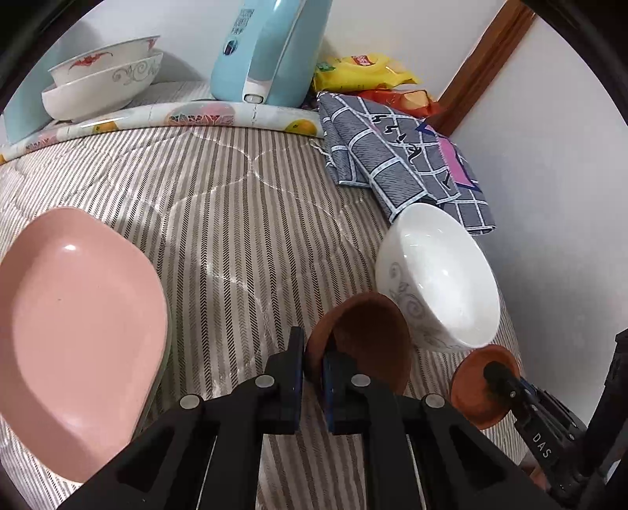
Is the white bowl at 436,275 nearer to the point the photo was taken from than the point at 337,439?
No
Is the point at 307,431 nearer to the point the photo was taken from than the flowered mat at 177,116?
Yes
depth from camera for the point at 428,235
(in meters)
Around 0.192 m
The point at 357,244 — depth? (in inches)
Around 8.3 in
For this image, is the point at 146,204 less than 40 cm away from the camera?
Yes
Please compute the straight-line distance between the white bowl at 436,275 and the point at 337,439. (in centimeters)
Around 15.8 cm
